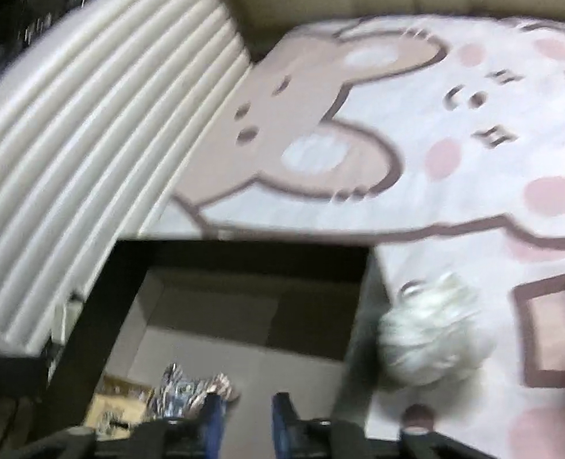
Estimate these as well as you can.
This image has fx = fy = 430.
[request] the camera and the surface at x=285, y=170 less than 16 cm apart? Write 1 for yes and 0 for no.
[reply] 0
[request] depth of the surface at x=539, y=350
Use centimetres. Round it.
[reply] It's about 22 cm away.
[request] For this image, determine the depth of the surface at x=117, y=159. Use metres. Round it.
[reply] Looks like 0.39 m.
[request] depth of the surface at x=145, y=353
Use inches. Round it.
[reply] Roughly 13 in from the viewpoint.
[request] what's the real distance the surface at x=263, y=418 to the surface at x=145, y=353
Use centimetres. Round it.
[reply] Looks like 12 cm.
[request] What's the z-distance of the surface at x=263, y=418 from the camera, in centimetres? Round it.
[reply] 25 cm.
